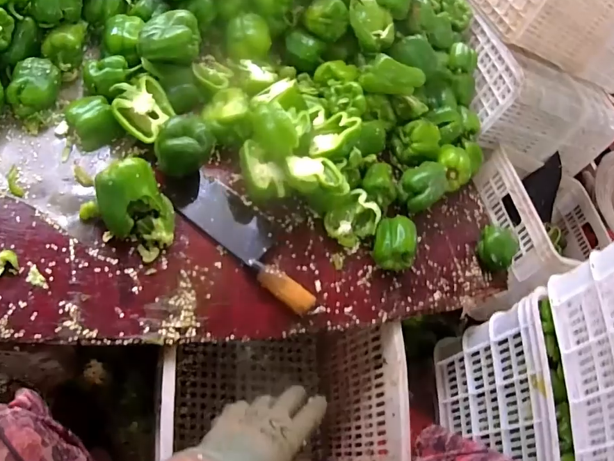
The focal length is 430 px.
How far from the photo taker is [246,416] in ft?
1.173

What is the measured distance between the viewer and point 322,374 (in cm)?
83.4

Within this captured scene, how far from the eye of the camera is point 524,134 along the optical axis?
953mm

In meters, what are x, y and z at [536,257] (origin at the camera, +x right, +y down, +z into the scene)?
(0.501, 0.070, 0.839)

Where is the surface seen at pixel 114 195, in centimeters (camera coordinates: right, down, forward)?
(-24.0, -4.0, 49.4)

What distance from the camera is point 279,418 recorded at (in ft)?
1.190

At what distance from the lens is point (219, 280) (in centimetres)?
56.1

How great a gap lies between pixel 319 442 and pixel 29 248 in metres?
0.638

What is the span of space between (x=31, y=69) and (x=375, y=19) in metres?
0.621

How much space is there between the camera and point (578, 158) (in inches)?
44.10

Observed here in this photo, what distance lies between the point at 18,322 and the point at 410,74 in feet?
2.416

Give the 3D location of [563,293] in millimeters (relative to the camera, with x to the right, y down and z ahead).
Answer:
(404, 108, 584)

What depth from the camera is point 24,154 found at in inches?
20.01

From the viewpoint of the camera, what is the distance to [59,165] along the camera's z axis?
528 millimetres

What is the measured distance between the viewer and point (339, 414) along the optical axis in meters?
0.756

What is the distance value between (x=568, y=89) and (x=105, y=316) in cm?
111.0
